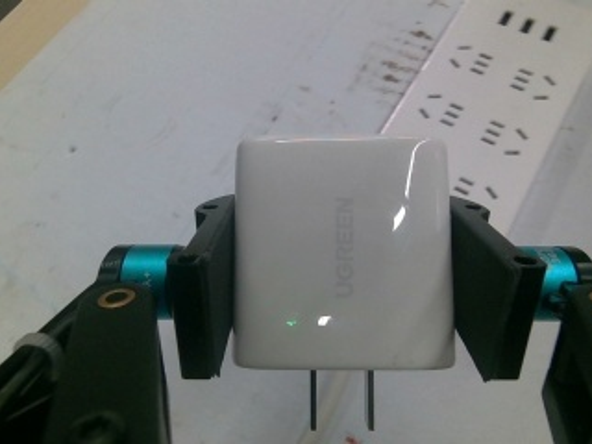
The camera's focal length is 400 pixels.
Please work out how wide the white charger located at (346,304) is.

approx. 4.9 centimetres

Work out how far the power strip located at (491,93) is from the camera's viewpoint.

approx. 23.6 centimetres

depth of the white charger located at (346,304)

approx. 9.0 centimetres

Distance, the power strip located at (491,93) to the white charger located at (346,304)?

approx. 20.2 centimetres

